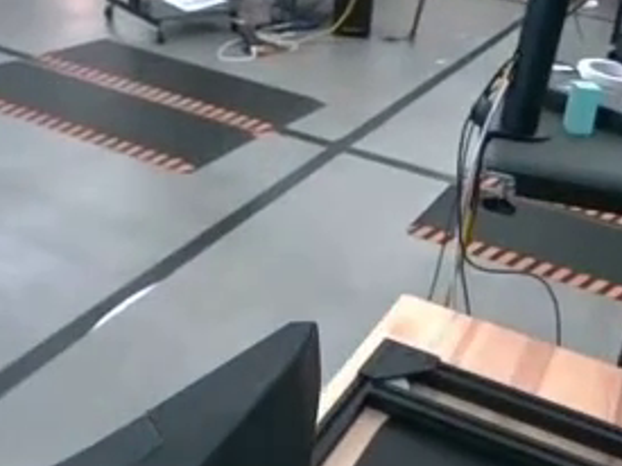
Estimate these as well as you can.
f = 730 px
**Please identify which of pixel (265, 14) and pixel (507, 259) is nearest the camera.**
Pixel (507, 259).

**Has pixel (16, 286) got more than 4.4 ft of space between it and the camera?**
Yes.

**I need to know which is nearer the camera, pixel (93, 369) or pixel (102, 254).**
Pixel (93, 369).

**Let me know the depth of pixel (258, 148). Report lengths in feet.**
10.1 ft.

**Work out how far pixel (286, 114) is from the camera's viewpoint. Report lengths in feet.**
11.1 ft.

